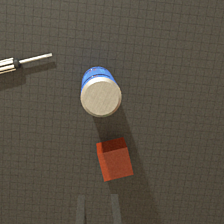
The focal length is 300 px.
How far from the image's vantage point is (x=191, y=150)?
559 millimetres

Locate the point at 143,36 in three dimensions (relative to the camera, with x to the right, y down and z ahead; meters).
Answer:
(0.053, -0.126, 0.500)

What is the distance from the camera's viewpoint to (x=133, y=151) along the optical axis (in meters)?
0.550

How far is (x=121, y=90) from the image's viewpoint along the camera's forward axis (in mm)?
520

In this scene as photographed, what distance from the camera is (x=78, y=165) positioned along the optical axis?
1.800 feet

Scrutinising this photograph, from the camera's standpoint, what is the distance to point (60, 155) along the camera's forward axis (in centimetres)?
54.1

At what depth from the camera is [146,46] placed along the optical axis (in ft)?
1.654

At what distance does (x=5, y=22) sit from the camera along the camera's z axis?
475 mm

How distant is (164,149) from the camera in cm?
55.4

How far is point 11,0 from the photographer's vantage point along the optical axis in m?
0.468
